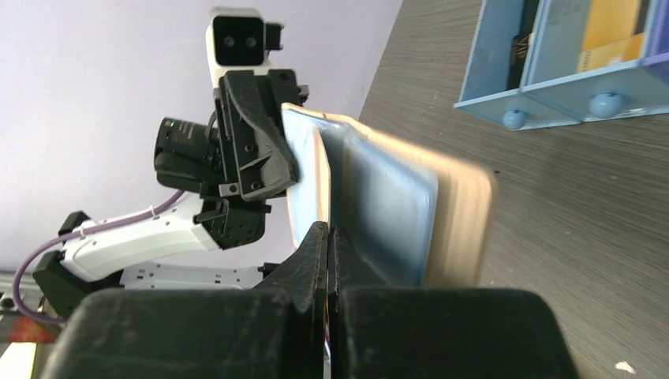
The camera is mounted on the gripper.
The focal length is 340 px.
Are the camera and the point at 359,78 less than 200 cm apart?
Yes.
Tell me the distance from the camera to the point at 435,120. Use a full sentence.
The range from the camera to the point at 435,120 is 47.7 cm.
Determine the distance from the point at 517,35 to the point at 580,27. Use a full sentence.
The straight-line distance between the point at 517,35 and the point at 580,27 is 7.1 cm.
